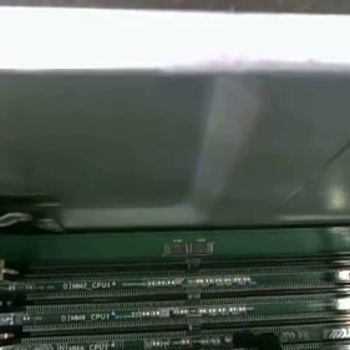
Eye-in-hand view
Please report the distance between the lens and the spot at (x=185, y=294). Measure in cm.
17.7
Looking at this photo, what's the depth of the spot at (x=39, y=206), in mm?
165
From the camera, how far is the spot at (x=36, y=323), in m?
0.173
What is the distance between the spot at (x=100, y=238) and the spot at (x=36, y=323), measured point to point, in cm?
3.4
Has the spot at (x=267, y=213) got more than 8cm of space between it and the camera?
yes
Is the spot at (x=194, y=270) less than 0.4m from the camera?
yes
